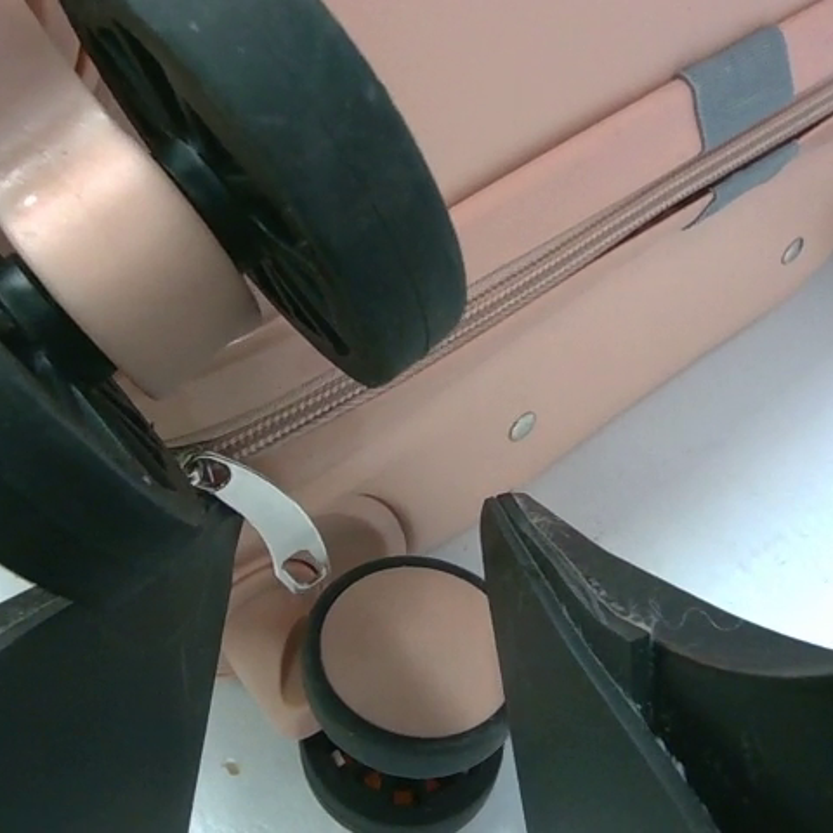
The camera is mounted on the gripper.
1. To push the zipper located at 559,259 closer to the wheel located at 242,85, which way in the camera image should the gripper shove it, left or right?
Left
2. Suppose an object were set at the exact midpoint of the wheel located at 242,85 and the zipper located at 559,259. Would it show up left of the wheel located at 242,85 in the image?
No
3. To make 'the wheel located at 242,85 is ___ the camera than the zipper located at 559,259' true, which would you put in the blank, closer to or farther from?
Closer to
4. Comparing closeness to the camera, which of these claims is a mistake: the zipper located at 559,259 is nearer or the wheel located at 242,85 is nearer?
The zipper is nearer
